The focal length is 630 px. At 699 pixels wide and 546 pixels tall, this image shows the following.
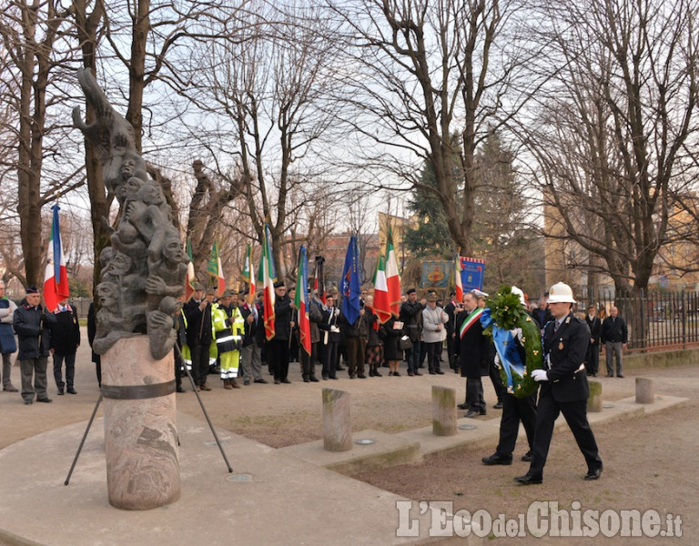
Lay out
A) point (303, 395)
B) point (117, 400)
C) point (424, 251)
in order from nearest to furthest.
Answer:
point (117, 400)
point (303, 395)
point (424, 251)

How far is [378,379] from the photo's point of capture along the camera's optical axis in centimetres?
1412

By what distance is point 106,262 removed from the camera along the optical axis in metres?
6.04

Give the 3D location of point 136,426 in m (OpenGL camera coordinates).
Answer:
(-1.76, -1.27, -5.19)

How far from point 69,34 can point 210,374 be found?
7.95 metres

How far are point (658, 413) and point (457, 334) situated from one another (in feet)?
12.5

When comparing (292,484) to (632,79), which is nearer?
(292,484)

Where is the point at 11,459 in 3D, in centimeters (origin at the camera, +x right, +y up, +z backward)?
(-370, -203, -685)

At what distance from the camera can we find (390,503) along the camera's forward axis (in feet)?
17.2

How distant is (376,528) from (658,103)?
14759mm

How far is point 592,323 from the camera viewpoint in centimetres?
1519

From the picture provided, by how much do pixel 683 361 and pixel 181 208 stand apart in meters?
17.4

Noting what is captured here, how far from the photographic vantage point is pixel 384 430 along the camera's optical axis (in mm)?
8727

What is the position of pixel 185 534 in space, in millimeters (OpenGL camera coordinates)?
(-1212, -1931, -4621)

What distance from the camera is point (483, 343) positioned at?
375 inches

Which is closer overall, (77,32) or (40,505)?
(40,505)

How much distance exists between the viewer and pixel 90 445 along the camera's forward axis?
7.50 metres

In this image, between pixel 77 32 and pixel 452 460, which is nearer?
pixel 452 460

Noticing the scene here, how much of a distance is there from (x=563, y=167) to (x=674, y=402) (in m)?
7.53

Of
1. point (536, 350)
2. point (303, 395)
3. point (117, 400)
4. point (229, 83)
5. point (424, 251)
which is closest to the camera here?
point (117, 400)

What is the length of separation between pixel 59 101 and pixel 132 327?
1154 cm

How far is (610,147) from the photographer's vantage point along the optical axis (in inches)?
754

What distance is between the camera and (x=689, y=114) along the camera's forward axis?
1550 cm
